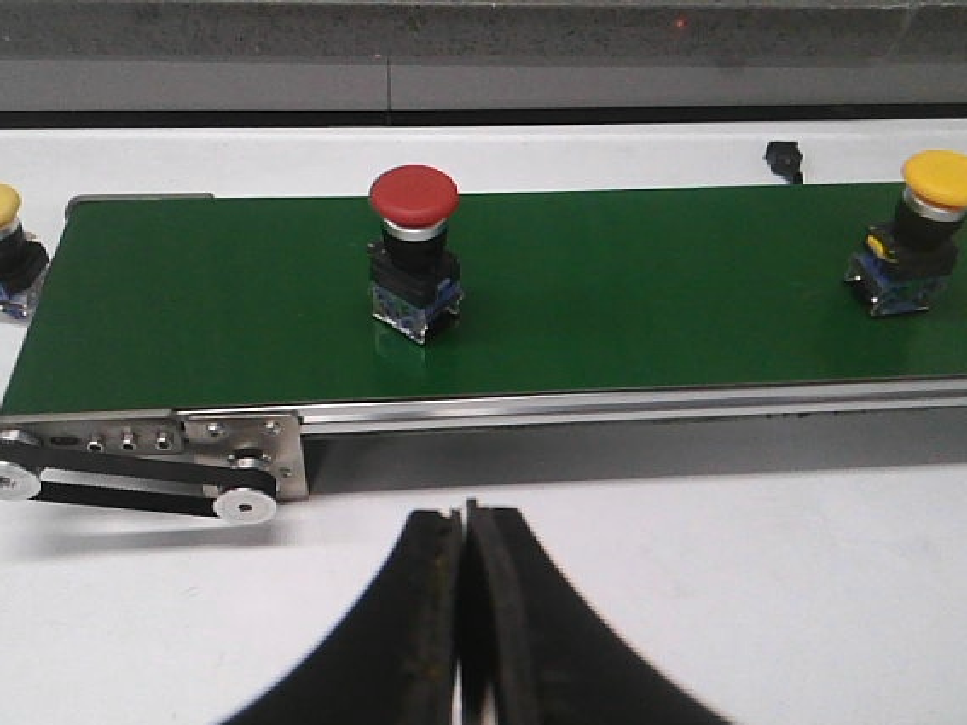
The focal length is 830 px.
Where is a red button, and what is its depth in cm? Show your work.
Position in the image: (411, 195)
Edges: (370, 197), (457, 197)
Apparent span = 457 - 370 = 87 px
Physical span ≈ 3.7 cm
Distance from the camera = focal length * physical span / apparent span = 830 * 3.7 / 87 = 35.3 cm
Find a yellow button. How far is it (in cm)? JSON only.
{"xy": [945, 178], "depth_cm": 37.2}
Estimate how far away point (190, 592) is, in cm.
38.4
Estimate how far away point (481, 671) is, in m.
0.097
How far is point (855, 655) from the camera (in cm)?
37.7
